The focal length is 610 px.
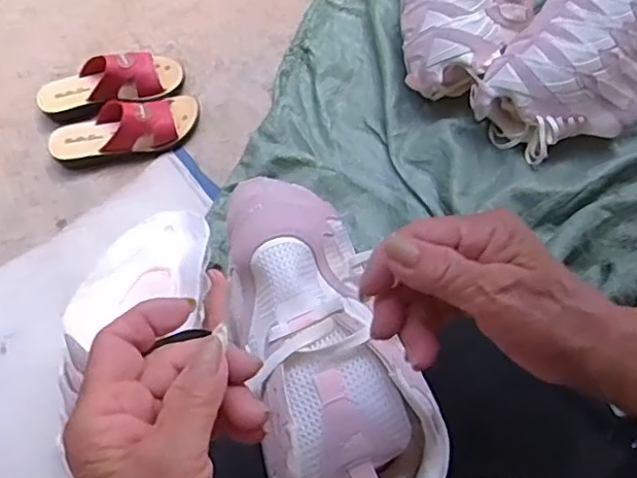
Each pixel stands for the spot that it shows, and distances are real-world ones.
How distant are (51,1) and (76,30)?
0.099 metres

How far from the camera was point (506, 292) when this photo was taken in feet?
0.853

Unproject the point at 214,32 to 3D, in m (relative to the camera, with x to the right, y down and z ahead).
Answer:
(-0.187, -0.379, 1.097)

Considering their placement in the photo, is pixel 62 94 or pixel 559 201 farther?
pixel 62 94

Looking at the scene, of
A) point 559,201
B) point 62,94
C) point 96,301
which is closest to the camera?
point 96,301

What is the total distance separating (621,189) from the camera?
3.033 ft

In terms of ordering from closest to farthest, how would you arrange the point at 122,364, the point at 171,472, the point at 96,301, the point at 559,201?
the point at 171,472, the point at 122,364, the point at 96,301, the point at 559,201

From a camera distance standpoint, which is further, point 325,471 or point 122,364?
point 325,471

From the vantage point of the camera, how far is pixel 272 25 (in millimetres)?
1093

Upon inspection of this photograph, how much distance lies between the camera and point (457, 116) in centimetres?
98.6

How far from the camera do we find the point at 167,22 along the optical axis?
1.104 m

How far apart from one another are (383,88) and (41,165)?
56.5cm

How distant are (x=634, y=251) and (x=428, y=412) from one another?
636mm

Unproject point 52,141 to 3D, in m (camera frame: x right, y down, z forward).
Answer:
(-0.412, -0.155, 0.968)

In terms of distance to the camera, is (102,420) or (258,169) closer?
(102,420)

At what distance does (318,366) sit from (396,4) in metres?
0.842

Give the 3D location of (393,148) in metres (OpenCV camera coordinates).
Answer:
(0.122, -0.147, 0.963)

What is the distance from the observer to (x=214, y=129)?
3.317 ft

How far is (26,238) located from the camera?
0.948 metres

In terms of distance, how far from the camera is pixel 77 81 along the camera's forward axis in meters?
1.018

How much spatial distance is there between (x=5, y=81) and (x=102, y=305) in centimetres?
55.4

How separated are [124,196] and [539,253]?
806 millimetres

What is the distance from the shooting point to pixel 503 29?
960mm
